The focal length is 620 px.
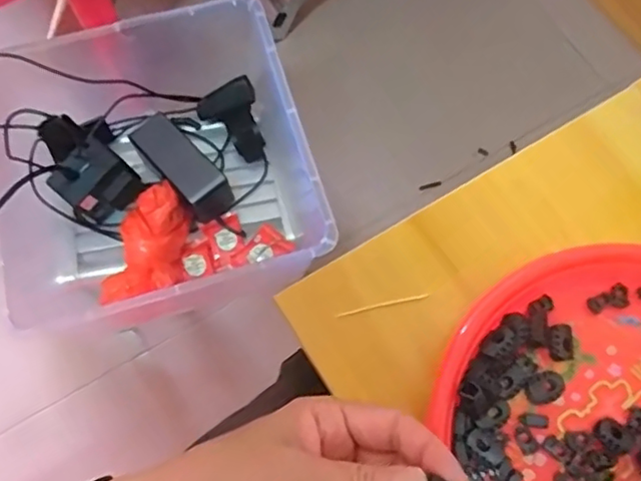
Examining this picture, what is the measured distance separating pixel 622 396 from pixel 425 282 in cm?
13.3

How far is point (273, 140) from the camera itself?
752mm

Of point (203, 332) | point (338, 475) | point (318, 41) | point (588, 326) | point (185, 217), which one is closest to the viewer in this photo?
point (338, 475)

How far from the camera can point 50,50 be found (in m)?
0.63

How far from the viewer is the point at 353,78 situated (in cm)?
122.1

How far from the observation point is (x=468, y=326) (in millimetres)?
358

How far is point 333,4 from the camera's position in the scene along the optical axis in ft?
3.69

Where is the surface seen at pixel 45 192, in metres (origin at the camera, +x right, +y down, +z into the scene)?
(-0.292, -0.050, 0.654)

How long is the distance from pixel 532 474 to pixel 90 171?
0.51m

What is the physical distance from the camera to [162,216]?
0.64 metres

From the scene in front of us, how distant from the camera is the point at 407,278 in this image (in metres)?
0.39

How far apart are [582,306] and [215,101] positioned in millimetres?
495

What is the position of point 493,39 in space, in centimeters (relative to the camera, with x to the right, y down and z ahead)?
(35.1, -40.7, 125.2)

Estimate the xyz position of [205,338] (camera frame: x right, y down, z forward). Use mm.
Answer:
(-171, 145, 919)

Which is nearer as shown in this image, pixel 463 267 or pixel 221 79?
pixel 463 267

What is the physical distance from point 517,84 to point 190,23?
0.83 m

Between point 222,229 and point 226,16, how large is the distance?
0.765 feet

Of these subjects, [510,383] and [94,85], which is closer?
[510,383]

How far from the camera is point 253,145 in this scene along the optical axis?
2.449 ft

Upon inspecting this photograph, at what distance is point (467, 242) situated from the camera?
1.288 ft

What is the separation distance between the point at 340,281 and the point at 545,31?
1059 millimetres

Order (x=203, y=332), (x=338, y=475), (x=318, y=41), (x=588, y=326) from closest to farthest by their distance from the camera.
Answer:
(x=338, y=475), (x=588, y=326), (x=203, y=332), (x=318, y=41)

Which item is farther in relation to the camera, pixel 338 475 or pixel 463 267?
pixel 463 267
